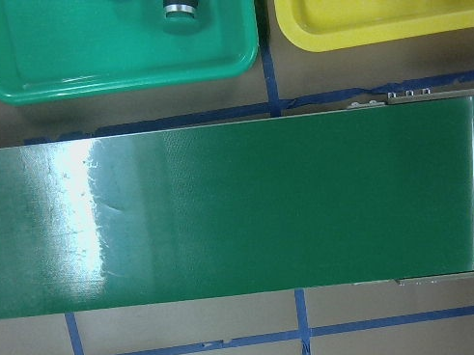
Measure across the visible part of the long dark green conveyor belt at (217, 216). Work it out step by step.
Real size ≈ 14.6 cm
Endpoints: (208, 125), (225, 294)
Size in the image = √((225 - 208)² + (294 - 125)²) = 170 px
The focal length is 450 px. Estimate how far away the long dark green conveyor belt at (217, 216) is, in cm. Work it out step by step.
Distance = focal length × real size / size in the image = 450 × 14.6 / 170 = 38.6 cm
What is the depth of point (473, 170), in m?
0.380
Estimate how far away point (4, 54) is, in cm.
41.2
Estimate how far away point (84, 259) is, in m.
0.394
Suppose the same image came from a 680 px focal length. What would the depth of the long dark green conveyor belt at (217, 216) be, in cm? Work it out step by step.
Distance = focal length × real size / size in the image = 680 × 14.6 / 170 = 58.4 cm
